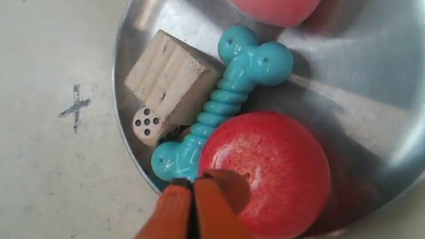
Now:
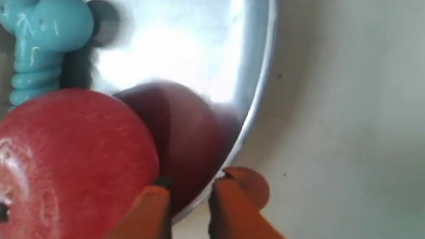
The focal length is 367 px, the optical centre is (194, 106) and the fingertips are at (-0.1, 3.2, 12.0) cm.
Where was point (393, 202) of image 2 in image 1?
out of view
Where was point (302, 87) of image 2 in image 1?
out of view
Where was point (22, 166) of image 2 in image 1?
[269, 158]
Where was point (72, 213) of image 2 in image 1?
[295, 204]
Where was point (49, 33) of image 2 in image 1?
[262, 69]
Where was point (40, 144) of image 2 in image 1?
[283, 147]
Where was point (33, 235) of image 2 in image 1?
[261, 210]
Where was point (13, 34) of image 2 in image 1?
[225, 61]
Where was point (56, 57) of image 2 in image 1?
[252, 86]
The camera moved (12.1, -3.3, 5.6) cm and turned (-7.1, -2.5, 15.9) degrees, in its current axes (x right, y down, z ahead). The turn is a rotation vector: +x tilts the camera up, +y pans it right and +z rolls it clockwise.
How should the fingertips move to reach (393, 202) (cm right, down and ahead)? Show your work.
In image 1: out of view, so can't triangulate
Depth ~ 15.4 cm
Right of the camera ~ 8.2 cm
Down from the camera ~ 4.0 cm
Offset = (right, down, depth) - fingertips = (8.2, 4.0, 15.4) - (-0.1, 3.2, 12.0) = (8.3, 0.8, 3.4) cm
Between the fingers? no
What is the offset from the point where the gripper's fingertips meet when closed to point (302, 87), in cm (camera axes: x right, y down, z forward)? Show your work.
In image 1: out of view, so can't triangulate
Depth ~ 16.4 cm
Right of the camera = (x - centre x) * depth / focal length = (302 - 194) * 16.4 / 367 = 4.8 cm
Down from the camera = (y - centre y) * depth / focal length = (87 - 106) * 16.4 / 367 = -0.8 cm
Offset = (right, down, depth) - fingertips = (4.8, -0.8, 16.4) - (-0.1, 3.2, 12.0) = (4.9, -4.0, 4.4) cm
Between the fingers? no
